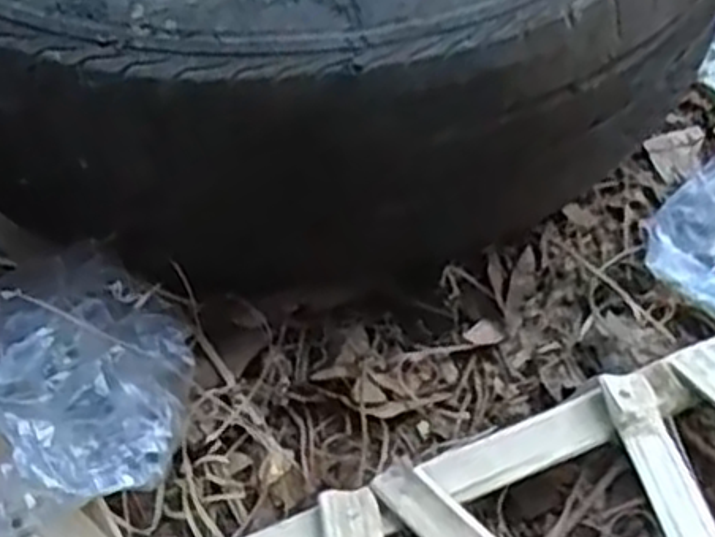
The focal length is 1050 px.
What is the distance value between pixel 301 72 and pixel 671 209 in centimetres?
29.7

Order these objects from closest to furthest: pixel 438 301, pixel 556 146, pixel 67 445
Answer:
pixel 67 445, pixel 556 146, pixel 438 301

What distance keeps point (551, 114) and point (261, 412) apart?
22.8cm

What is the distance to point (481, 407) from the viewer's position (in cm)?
62.3

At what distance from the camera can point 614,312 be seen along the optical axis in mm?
654

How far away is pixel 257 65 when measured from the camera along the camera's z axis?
0.515 metres

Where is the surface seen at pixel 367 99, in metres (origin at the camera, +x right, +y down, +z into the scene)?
(0.004, -0.083, 0.521)

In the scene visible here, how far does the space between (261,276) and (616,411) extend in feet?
0.695

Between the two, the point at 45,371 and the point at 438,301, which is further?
the point at 438,301

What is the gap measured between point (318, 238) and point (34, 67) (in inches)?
7.04

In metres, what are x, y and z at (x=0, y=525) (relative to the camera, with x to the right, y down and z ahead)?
(-0.189, 0.136, 0.536)

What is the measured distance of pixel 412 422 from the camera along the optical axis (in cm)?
61.4

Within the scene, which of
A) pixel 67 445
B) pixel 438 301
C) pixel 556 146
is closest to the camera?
pixel 67 445

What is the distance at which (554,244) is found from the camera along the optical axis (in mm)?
688

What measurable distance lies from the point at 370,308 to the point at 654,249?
0.179m

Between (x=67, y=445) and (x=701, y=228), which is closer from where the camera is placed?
(x=67, y=445)

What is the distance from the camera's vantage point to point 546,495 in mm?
584

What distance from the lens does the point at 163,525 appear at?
0.580 meters

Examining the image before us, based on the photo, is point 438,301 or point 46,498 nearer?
point 46,498

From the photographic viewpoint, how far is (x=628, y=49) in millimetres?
574

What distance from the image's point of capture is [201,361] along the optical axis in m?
0.606

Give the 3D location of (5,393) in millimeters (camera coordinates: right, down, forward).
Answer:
(-182, 64, 523)
